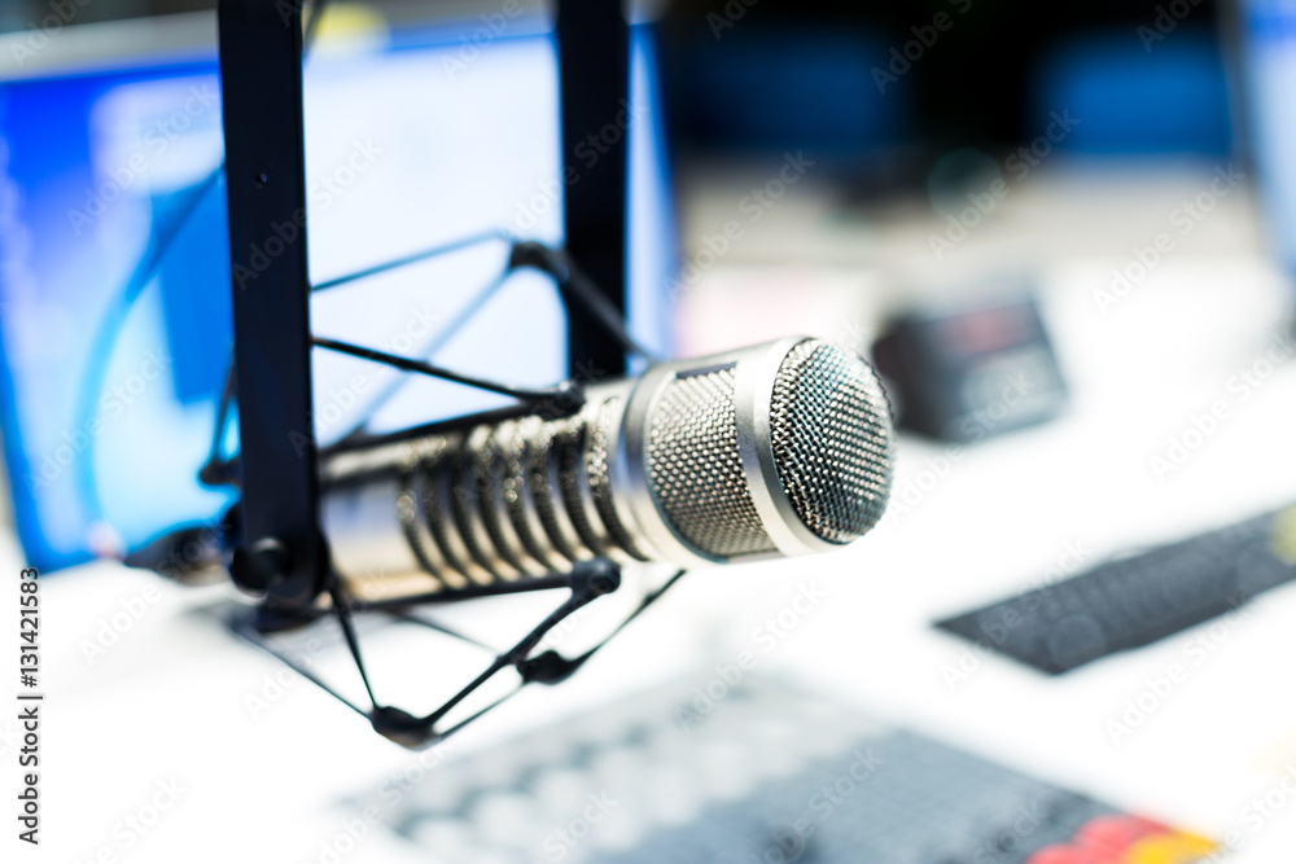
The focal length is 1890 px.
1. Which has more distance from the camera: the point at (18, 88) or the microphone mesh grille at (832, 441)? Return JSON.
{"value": "point at (18, 88)"}
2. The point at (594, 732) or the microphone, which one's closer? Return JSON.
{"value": "microphone"}
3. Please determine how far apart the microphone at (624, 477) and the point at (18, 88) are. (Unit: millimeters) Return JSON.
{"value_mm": 282}
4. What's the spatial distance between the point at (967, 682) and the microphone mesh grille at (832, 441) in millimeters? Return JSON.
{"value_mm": 237}
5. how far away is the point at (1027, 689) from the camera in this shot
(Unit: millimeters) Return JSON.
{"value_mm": 654}
